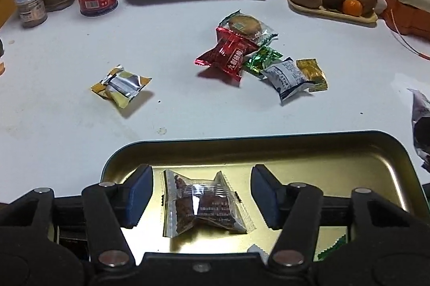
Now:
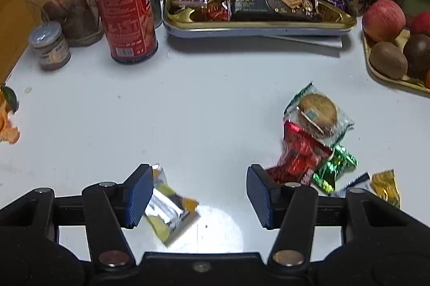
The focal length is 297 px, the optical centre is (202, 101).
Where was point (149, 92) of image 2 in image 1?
[111, 29]
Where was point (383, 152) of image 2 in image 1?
[306, 53]
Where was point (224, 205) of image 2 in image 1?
[173, 87]
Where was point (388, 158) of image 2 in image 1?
[311, 56]
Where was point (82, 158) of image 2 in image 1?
[57, 74]
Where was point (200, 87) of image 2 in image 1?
[151, 23]
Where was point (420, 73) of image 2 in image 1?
[337, 4]
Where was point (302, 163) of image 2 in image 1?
[231, 47]
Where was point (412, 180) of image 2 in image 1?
[337, 70]
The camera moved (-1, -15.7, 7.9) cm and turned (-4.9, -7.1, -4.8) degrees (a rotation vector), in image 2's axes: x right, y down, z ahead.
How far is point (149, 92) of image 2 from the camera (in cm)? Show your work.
Same point in image 1: (111, 29)
Lens distortion: too large to triangulate
Depth by eye ≈ 38.9 cm
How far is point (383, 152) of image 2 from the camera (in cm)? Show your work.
Same point in image 1: (306, 53)
Lens distortion: too large to triangulate
Depth by eye ≈ 31.6 cm
